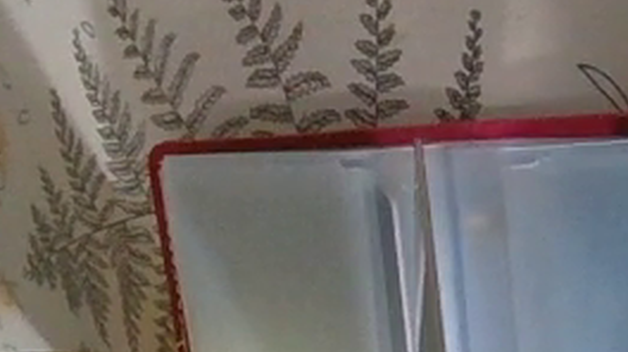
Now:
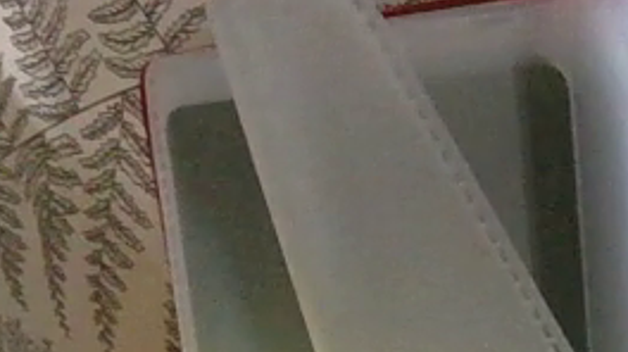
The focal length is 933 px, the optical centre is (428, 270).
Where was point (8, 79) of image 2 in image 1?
[100, 175]
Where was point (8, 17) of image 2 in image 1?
[101, 129]
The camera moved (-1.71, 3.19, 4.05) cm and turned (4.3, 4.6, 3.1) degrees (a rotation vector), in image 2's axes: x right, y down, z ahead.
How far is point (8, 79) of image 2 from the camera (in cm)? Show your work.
In image 1: (100, 175)
Lens distortion: small
Without the rotation = (100, 175) rotated by (-4.3, -4.6, -3.1) degrees = (12, 264)
Parallax in y = 264 - 79 = 185 px
Pixels from centre = 264 - 270 = -6 px
Depth = (focal length · move down - pixels from centre · move ahead) / parallax = (933 · 3.19 - (-6) · 4.05) / 185 = (2976.27 - (-24.3)) / 185 = 3000.57 / 185 = 16.2 cm
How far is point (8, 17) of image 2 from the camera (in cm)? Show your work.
In image 1: (101, 129)
Lens distortion: small
Without the rotation = (101, 129) rotated by (-4.3, -4.6, -3.1) degrees = (12, 217)
Parallax in y = 217 - 17 = 200 px
Pixels from centre = 217 - 270 = -53 px
Depth = (focal length · move down - pixels from centre · move ahead) / parallax = (933 · 3.19 - (-53) · 4.05) / 200 = (2976.27 - (-214.65)) / 200 = 3190.92 / 200 = 16.0 cm
